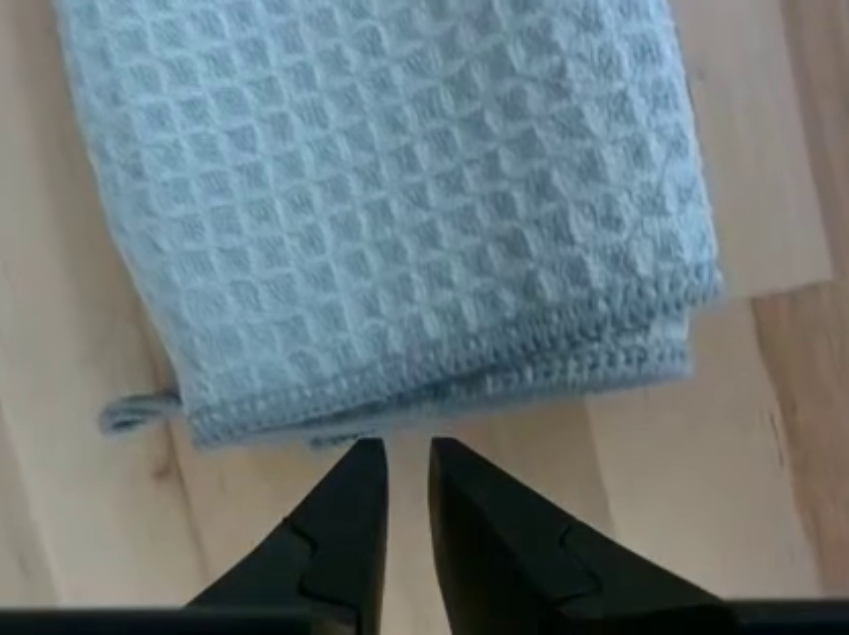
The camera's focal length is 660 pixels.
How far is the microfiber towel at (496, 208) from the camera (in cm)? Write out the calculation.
True span ≈ 9.4 cm
Edges: (110, 223), (706, 201)
Apparent span = √((706 − 110)² + (223 − 201)²) = 596 px
Distance = focal length × true span ÷ apparent span = 660 × 9.4 ÷ 596 = 10.4 cm
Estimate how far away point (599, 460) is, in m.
0.122
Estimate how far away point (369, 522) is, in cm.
7.6
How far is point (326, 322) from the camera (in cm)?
10.7
